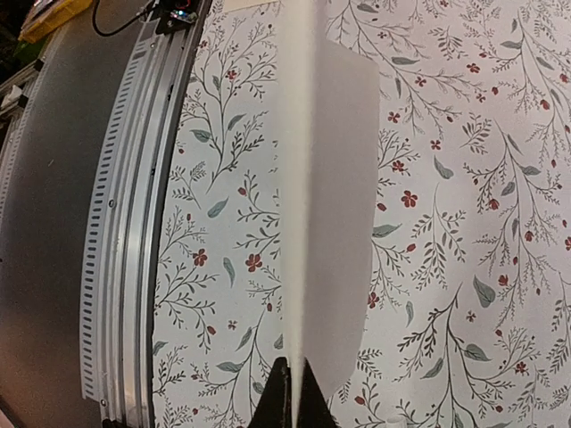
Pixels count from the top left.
Measured point to point, the surface at [398, 350] and the surface at [442, 194] are 15.8 cm apart.
The depth of the surface at [533, 117] is 26.7 cm.
The surface at [442, 194] has a depth from the camera of 27.7 cm.
